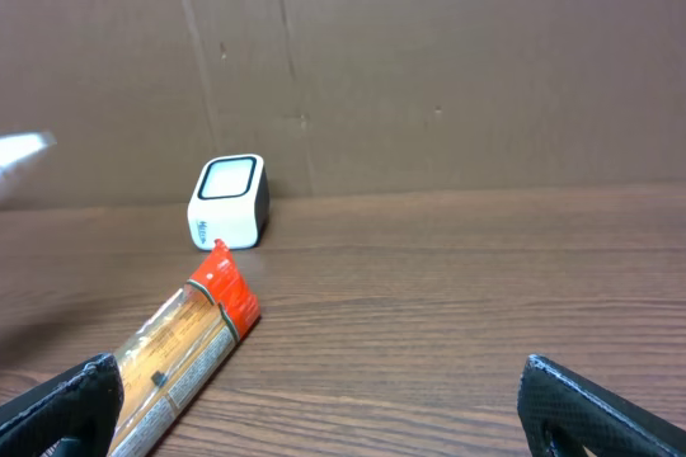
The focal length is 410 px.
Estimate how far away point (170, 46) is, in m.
0.609
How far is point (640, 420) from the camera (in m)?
0.063
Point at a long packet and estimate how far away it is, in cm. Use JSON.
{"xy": [170, 357], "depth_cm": 29.7}
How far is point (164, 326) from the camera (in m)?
0.310
